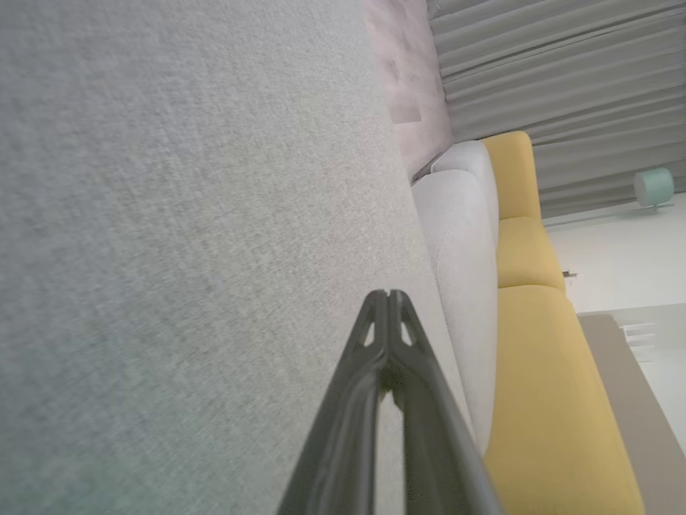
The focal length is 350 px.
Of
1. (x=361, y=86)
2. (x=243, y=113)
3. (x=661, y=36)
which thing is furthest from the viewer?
(x=661, y=36)

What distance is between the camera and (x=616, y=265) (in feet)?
6.65

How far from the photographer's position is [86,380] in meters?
0.11

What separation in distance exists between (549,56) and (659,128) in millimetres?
1122

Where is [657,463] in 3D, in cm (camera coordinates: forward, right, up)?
(88.3, 93.8, -61.6)

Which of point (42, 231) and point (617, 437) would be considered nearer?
point (42, 231)

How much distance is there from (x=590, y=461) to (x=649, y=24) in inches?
133.50

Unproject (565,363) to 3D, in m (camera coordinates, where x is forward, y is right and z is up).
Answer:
(1.029, 0.714, -0.341)

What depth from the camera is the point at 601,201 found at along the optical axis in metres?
3.01

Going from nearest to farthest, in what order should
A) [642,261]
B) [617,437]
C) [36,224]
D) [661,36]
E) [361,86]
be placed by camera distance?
[36,224] < [361,86] < [617,437] < [642,261] < [661,36]

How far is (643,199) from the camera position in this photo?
2.48 metres

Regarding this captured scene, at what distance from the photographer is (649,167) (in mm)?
2760

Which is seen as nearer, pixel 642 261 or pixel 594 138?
pixel 642 261

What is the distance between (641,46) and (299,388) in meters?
3.76

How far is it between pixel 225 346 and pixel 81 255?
59 mm

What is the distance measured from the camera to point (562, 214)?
318.7cm

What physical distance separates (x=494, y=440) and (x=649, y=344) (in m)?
1.38

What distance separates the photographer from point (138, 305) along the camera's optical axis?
0.12m

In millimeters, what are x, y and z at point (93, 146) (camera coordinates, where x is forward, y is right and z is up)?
(118, -78, 35)

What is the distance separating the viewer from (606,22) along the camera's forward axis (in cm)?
255.0

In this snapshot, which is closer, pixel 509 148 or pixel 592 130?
pixel 509 148

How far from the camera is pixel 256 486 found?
0.480 ft

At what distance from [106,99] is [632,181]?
3.88 m
